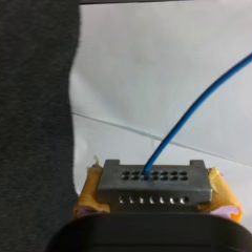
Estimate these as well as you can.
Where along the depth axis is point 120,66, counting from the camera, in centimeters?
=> The camera is separated from point 120,66 by 45.0 centimeters.
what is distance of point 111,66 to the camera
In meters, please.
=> Point 111,66 lies at roughly 0.458 meters from the camera.
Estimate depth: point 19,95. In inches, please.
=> Seen from the camera, point 19,95 lies at a depth of 18.1 inches.
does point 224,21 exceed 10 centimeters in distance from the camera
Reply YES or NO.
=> YES
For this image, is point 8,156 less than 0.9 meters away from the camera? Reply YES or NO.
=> YES
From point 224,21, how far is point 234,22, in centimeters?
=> The estimated distance from point 234,22 to point 224,21 is 1.2 centimeters.
